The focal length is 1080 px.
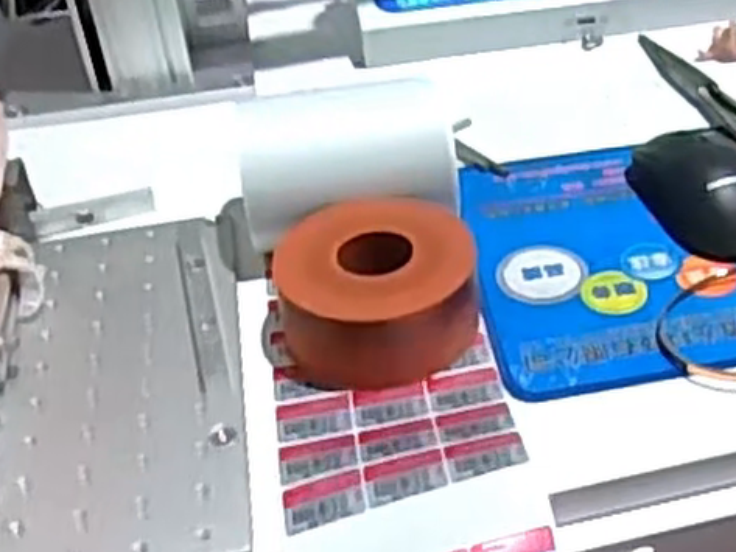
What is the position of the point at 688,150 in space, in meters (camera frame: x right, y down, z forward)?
(0.184, -0.072, 0.597)

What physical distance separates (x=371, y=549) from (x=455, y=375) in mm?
110

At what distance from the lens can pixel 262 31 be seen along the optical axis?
84.5 cm

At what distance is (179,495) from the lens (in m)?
0.486

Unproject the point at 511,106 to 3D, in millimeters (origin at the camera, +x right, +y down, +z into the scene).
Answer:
(99, -117, 732)

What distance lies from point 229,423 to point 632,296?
21.3cm

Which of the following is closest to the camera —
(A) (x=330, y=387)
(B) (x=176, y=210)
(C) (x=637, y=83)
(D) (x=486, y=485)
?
(D) (x=486, y=485)

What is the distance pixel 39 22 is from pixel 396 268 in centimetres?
48.2

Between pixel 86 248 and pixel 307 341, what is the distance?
0.576ft

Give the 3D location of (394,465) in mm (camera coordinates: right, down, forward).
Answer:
(13, 82, 479)

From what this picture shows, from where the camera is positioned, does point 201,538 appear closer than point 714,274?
Yes

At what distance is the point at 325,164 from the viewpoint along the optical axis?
1.879ft

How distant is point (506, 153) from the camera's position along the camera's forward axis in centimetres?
68.9

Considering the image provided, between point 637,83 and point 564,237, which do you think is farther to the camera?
point 637,83

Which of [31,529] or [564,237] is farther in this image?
[564,237]

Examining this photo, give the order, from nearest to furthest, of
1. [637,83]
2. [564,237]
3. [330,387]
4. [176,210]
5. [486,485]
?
1. [486,485]
2. [330,387]
3. [564,237]
4. [176,210]
5. [637,83]

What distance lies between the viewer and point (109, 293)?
0.601m

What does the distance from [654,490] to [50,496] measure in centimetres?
26.0

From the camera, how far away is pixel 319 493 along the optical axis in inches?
18.68

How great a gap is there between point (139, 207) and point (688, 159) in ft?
1.069

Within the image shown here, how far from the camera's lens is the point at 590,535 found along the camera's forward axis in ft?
1.484

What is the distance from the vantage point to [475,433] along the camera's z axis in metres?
0.489

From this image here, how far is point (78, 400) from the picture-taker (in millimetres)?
539
